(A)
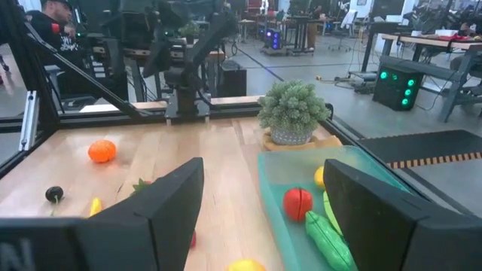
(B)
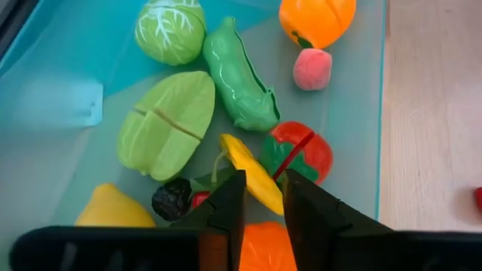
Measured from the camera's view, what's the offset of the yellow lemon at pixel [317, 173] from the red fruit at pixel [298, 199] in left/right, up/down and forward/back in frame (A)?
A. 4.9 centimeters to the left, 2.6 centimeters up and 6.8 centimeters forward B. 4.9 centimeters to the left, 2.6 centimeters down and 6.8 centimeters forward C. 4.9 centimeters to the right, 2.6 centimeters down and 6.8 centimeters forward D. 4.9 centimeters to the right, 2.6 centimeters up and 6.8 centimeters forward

D

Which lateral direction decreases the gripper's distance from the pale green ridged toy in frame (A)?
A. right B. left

A

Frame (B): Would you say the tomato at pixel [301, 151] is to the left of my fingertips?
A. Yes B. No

B

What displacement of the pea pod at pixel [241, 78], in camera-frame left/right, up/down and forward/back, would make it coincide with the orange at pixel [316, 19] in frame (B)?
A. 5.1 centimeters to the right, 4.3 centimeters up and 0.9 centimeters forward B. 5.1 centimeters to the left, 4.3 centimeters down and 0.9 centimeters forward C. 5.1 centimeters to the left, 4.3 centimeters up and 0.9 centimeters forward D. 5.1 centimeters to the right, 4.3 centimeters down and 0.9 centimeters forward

A

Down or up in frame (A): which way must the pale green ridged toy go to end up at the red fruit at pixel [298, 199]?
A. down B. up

B

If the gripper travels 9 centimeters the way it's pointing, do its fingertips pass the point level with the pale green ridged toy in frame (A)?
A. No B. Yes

A

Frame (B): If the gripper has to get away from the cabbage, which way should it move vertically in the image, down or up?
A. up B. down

B

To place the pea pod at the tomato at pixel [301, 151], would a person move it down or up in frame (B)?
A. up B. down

B

